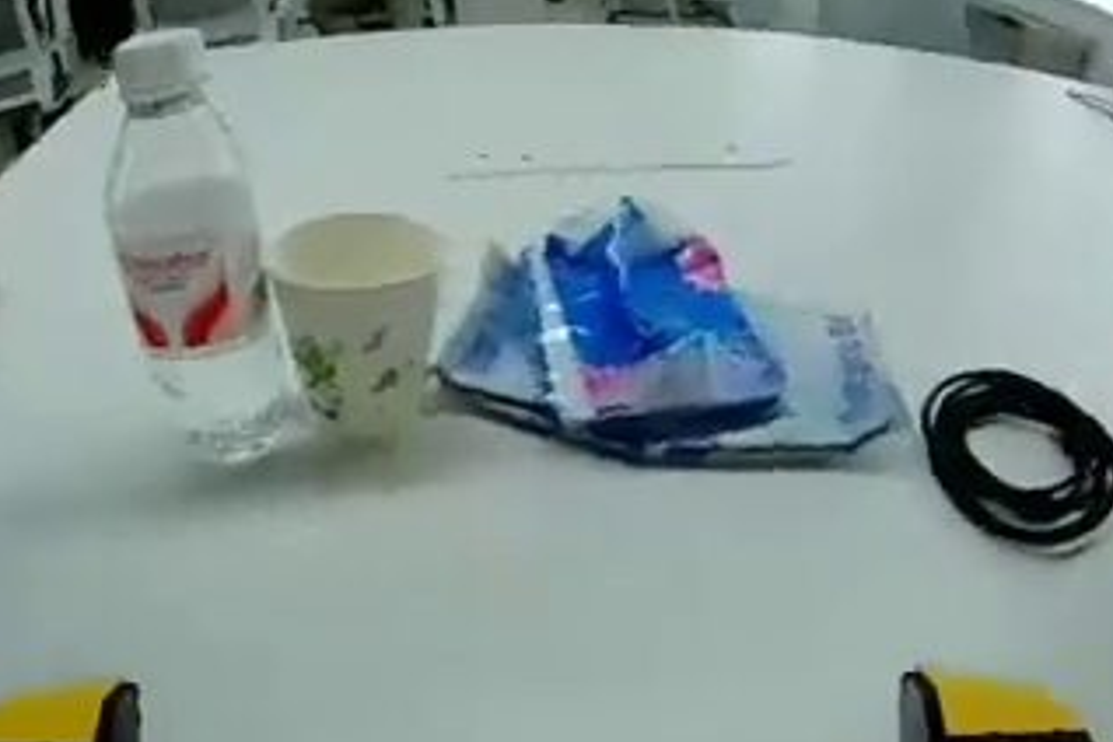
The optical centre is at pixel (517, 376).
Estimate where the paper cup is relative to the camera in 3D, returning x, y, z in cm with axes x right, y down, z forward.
(-6.0, -1.3, 27.3)
